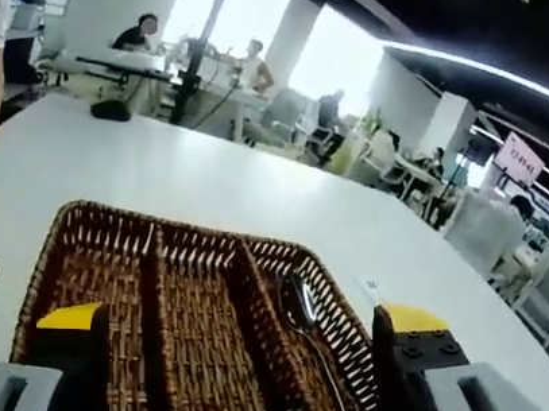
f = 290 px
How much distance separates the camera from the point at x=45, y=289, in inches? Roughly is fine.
5 inches.
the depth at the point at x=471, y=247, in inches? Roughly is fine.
62 inches.
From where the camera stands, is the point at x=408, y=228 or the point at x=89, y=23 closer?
The point at x=408, y=228.
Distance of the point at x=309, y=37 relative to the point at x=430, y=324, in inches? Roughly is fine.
184 inches.
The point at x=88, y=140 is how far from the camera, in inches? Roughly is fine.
16 inches.
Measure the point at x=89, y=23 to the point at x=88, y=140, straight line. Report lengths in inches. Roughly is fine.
150 inches.
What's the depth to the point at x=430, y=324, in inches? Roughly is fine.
3 inches.
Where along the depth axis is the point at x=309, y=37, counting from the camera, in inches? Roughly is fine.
153 inches.
